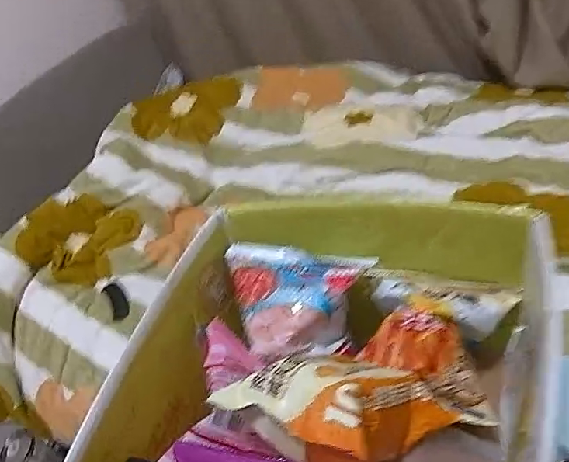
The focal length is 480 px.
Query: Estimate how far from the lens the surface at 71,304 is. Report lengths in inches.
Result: Roughly 34.4 inches.
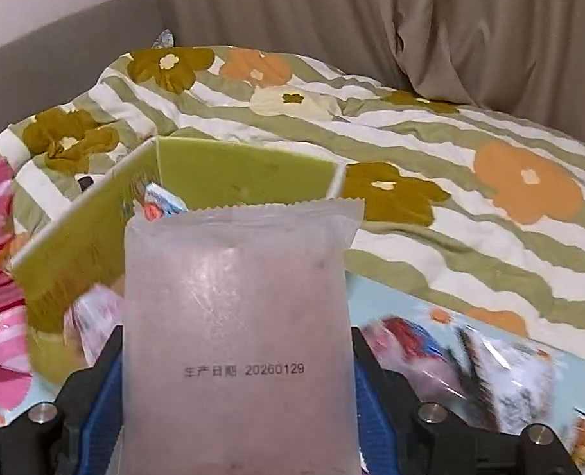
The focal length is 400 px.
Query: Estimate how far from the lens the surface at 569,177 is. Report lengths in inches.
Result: Roughly 30.9 inches.
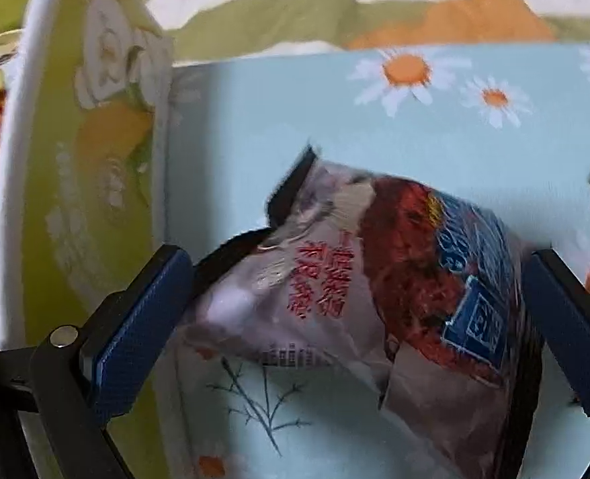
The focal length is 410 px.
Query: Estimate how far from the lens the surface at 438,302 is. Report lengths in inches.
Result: Roughly 4.1 inches.
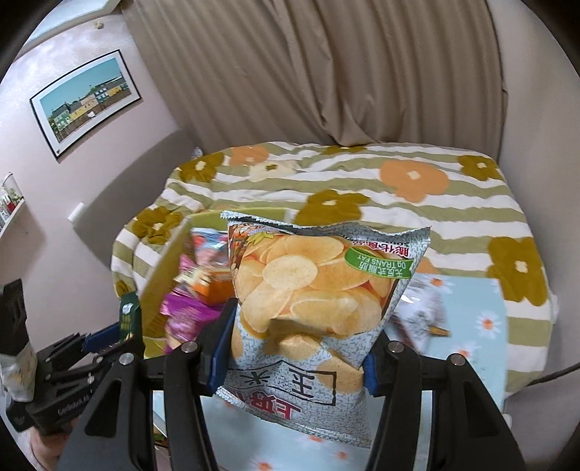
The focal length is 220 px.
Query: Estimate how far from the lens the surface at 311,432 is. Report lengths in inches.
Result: Roughly 3.1 inches.
